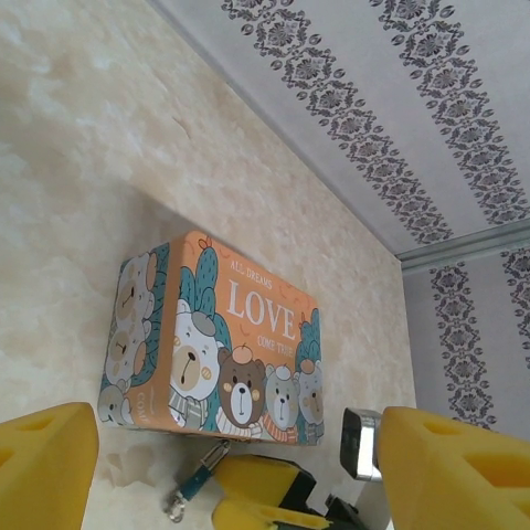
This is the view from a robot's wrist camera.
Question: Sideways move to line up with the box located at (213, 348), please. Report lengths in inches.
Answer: left by 0.6 in

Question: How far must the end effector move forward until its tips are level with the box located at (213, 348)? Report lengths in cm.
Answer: 16.1 cm

